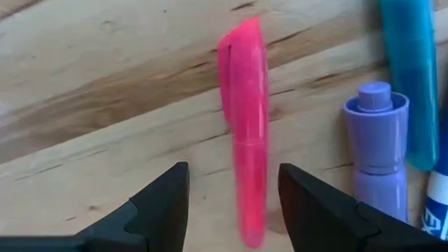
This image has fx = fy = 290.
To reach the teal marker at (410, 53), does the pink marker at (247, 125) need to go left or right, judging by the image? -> right
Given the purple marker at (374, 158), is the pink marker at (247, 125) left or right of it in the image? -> left
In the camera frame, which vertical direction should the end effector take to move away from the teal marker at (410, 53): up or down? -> down
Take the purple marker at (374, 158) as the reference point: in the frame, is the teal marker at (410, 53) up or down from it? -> up
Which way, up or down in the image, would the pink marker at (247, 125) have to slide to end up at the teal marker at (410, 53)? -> up
